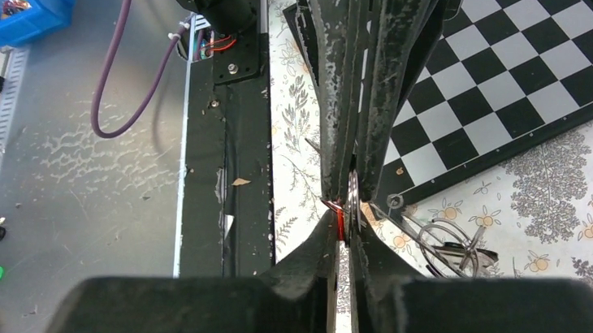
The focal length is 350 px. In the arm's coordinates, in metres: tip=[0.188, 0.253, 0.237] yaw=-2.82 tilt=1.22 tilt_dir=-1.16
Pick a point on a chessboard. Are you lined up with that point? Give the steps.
Chessboard: at (539, 62)
Spot straight below the gripper: (401, 263)
Gap right in the image ≈ 0.158 m
Gap up in the image ≈ 0.198 m
Image right, in the arm's axes = (cos(yaw), sin(yaw)) = (cos(-2.82), sin(-2.82)) = (-0.949, -0.316)
Image up, in the arm's axes = (-sin(yaw), cos(yaw)) = (0.316, -0.949)
Move = gap right · image right + gap up · image up = 0.158 · (-0.949, -0.316) + 0.198 · (0.316, -0.949) = (-0.087, -0.238) m
Target = tip + move = (0.188, 0.253) + (-0.087, -0.238) = (0.101, 0.015) m
Distance to move = √((-0.087)² + (-0.238)²) = 0.253 m
Lined up (within 0.02 m)? 0.253 ≥ 0.02, so no
